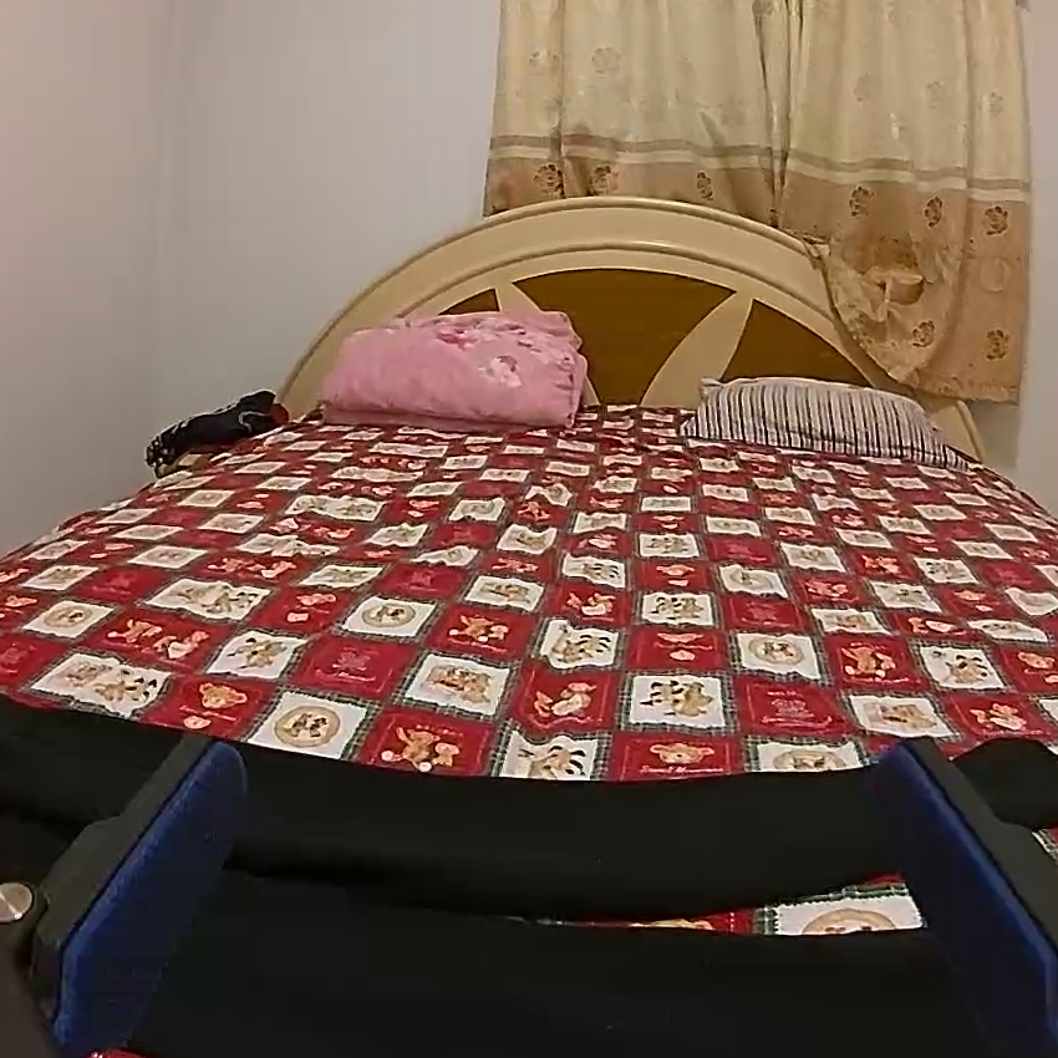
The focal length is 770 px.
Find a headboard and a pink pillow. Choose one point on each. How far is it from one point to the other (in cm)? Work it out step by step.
Headboard: at (675, 298), depth ≈ 188.5 cm
Pink pillow: at (461, 365), depth ≈ 165.1 cm
Offset in the image plane ≈ 55.8 cm
Depth offset = 188.5 - 165.1 = 23.4 cm
Distance = sqrt(offset in the image plane^2 + depth offset^2) = sqrt(55.8^2 + 23.4^2) = 60.5 cm
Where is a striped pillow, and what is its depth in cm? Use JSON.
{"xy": [813, 416], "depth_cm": 163.8}
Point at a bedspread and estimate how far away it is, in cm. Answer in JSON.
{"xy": [606, 595], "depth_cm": 82.2}
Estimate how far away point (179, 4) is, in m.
1.878
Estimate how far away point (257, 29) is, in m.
1.882
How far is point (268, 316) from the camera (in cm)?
210.7
